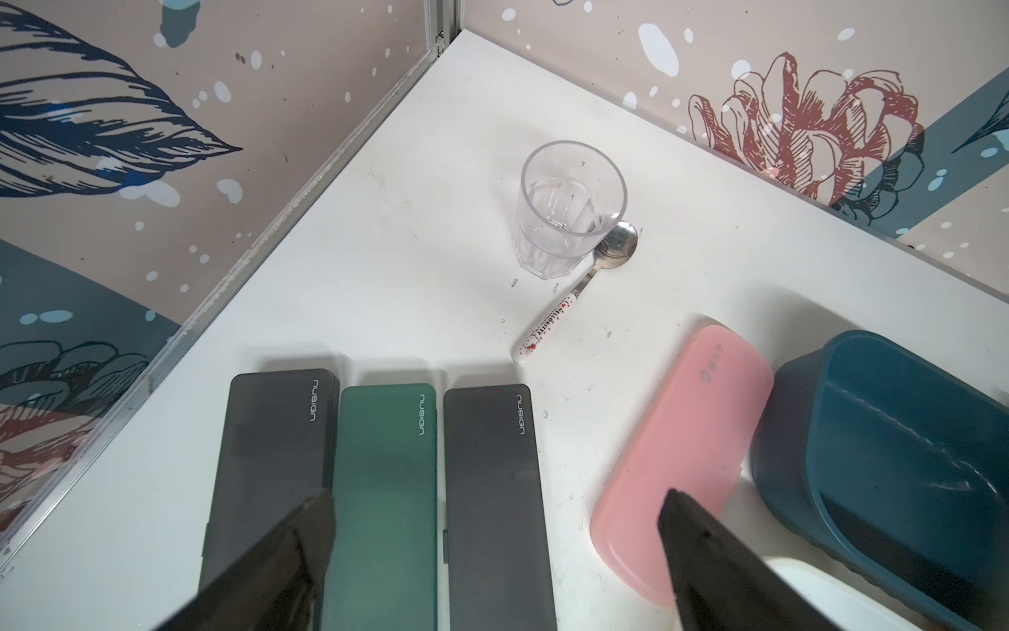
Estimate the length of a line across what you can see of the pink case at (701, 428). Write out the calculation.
Physical size ≈ 21.6 cm
Opposite edges: (623, 579), (746, 342)
Apparent size = √((746 − 623)² + (579 − 342)²) = 267 px
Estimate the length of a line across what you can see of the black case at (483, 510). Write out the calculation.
Physical size ≈ 6.7 cm
Opposite edges: (447, 513), (542, 507)
Apparent size = √((542 − 447)² + (513 − 507)²) = 95 px
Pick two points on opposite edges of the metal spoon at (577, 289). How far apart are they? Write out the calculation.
Physical size ≈ 16.7 cm
Opposite edges: (514, 360), (634, 228)
Apparent size = √((634 − 514)² + (360 − 228)²) = 178 px
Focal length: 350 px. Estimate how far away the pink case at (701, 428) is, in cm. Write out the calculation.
Depth = focal length × physical size ÷ apparent size = 350 × 21.6 ÷ 267 = 28.3 cm
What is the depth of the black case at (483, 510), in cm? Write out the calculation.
Depth = focal length × physical size ÷ apparent size = 350 × 6.7 ÷ 95 = 24.7 cm
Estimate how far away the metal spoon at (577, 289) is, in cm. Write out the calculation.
Depth = focal length × physical size ÷ apparent size = 350 × 16.7 ÷ 178 = 32.8 cm
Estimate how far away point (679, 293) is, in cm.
35.6
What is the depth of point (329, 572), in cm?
22.1
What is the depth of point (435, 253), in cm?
33.7
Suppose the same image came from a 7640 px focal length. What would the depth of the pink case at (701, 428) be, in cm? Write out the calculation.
Depth = focal length × physical size ÷ apparent size = 7640 × 21.6 ÷ 267 = 618.1 cm
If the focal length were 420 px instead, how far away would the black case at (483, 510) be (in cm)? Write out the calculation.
Depth = focal length × physical size ÷ apparent size = 420 × 6.7 ÷ 95 = 29.6 cm
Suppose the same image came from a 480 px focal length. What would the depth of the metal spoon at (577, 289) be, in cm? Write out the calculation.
Depth = focal length × physical size ÷ apparent size = 480 × 16.7 ÷ 178 = 45.0 cm
